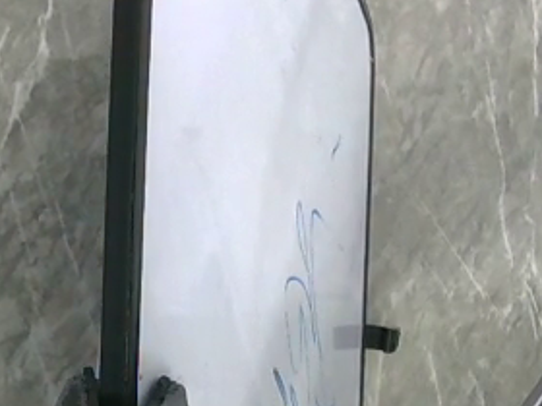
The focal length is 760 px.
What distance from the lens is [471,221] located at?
0.502 meters

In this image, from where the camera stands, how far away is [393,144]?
1.533 ft

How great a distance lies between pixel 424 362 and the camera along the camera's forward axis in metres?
0.467

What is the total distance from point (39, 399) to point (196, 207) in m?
0.207

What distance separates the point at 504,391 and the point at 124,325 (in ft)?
1.429

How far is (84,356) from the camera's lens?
0.338 meters

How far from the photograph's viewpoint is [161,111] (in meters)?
0.142

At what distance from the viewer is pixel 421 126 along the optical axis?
0.481m

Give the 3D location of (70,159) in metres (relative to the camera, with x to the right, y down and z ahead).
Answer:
(-0.092, -0.020, 0.345)

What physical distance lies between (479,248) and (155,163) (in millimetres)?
398

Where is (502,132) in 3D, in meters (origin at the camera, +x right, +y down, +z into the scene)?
(0.148, -0.044, 0.526)

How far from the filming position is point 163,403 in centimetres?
12.4

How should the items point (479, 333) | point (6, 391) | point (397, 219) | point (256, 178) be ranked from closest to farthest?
point (256, 178), point (6, 391), point (397, 219), point (479, 333)

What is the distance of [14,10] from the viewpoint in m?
0.337

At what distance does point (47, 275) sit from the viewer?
13.08 inches

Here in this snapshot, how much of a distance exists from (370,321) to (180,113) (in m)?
0.315

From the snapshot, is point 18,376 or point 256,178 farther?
point 18,376

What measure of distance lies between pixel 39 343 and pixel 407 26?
29.2cm

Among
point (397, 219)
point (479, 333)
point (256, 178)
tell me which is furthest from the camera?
point (479, 333)

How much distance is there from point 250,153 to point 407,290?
28.8cm

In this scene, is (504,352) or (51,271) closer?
(51,271)

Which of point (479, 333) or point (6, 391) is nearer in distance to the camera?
point (6, 391)

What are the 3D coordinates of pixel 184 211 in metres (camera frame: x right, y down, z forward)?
(-0.017, 0.002, 0.150)
